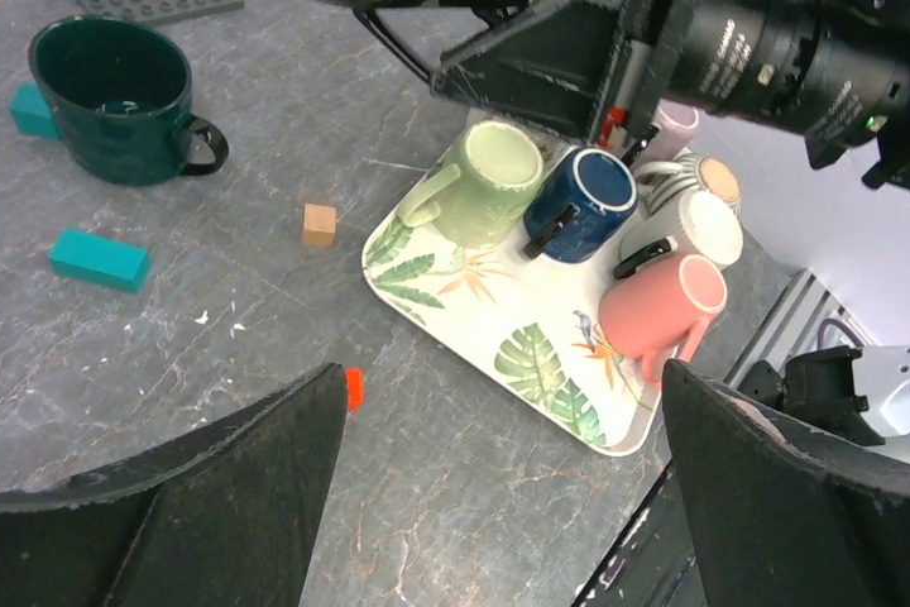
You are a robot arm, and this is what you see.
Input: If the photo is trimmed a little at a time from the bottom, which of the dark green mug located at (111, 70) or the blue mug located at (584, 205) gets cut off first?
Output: the blue mug
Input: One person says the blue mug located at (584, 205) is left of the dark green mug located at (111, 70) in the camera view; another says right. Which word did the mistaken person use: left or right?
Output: left
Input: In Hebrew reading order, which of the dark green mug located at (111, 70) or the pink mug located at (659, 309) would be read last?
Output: the dark green mug
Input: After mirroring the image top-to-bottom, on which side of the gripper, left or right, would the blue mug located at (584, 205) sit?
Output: right
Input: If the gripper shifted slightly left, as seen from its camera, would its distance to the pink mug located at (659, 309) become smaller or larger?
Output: larger
